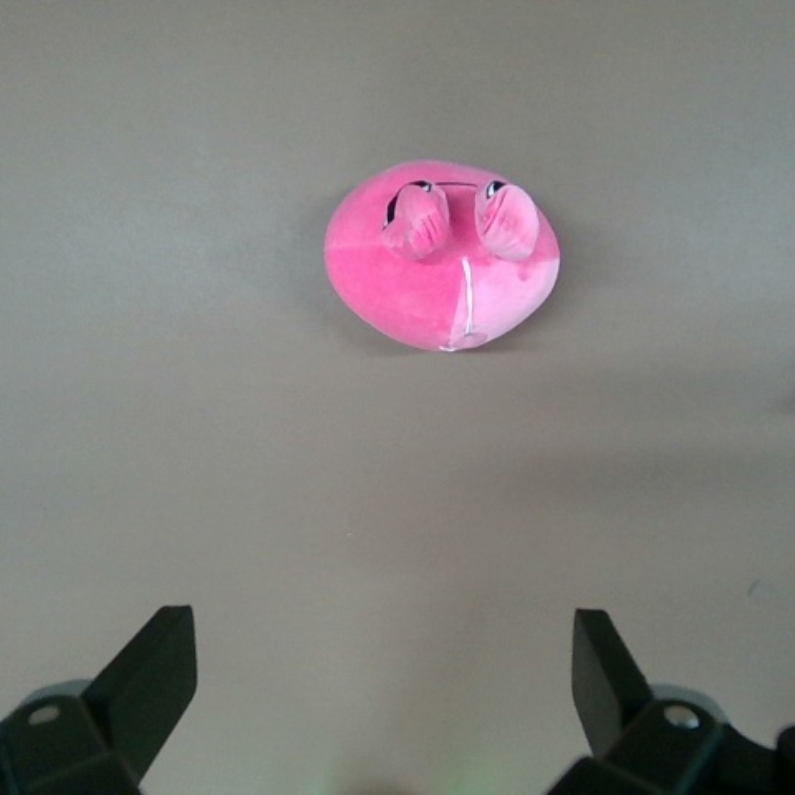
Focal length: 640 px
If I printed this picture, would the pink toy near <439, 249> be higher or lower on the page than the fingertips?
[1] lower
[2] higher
[2] higher
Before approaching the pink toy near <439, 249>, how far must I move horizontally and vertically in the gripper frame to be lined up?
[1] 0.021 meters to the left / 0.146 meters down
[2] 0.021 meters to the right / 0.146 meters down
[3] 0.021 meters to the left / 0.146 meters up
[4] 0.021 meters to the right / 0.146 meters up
[4] 0.021 meters to the right / 0.146 meters up
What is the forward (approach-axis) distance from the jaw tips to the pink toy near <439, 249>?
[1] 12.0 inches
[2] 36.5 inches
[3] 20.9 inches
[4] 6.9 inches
[1] 12.0 inches
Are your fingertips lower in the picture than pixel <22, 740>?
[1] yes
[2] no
[2] no
